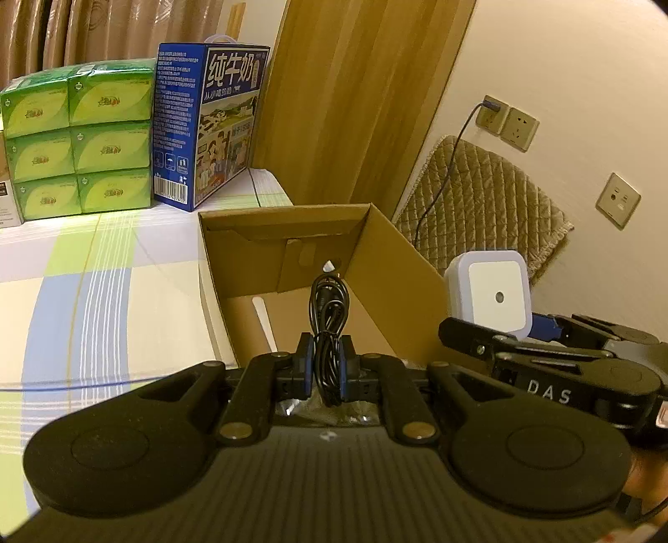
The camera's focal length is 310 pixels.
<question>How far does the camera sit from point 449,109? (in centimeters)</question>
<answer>74.9</answer>
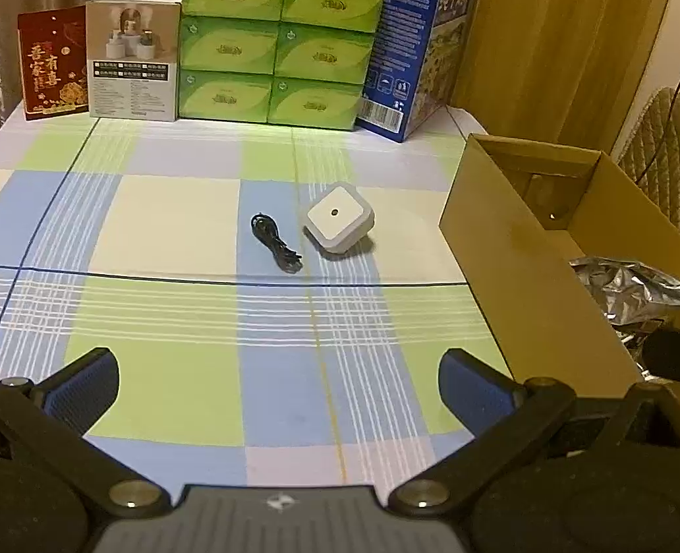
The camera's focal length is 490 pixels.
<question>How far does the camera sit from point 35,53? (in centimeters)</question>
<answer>51.3</answer>
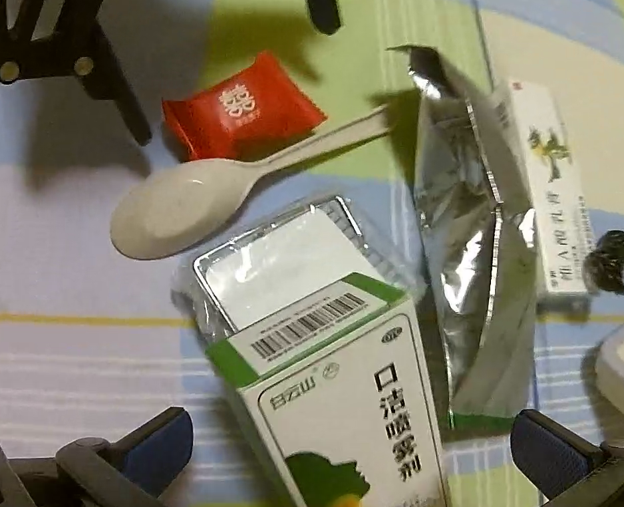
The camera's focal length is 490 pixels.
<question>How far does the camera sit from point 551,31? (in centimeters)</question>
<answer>30.4</answer>
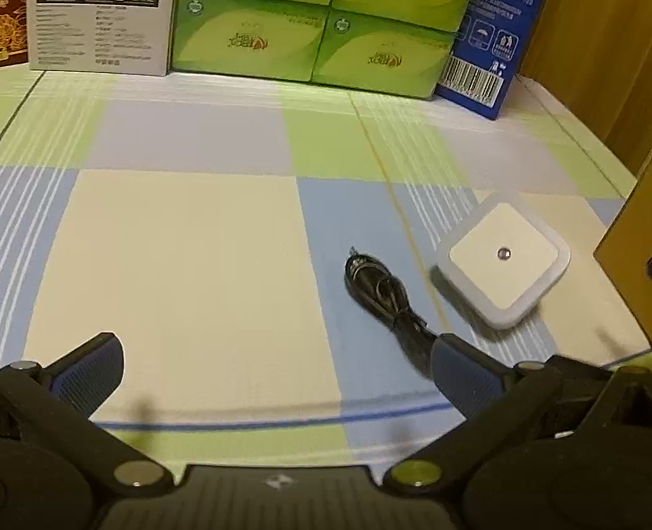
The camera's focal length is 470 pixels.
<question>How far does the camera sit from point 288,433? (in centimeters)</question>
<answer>19.3</answer>
